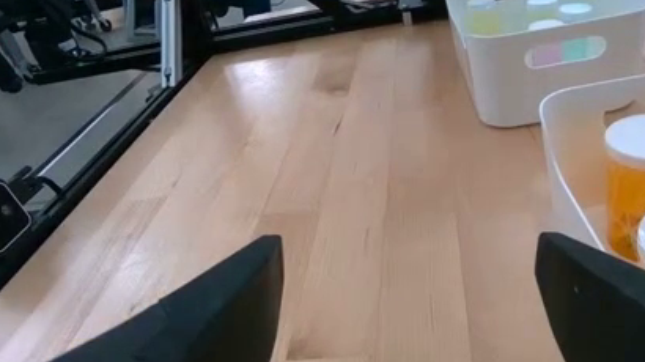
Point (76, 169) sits 54.6 cm from the camera.
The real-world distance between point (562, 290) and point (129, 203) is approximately 41.7 cm.
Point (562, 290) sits 9.1 cm from the camera.
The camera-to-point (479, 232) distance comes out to 31.3 cm.
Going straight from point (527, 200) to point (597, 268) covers 26.0 cm.
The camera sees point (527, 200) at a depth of 32.5 cm.
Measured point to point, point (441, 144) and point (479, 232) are 11.5 cm apart.
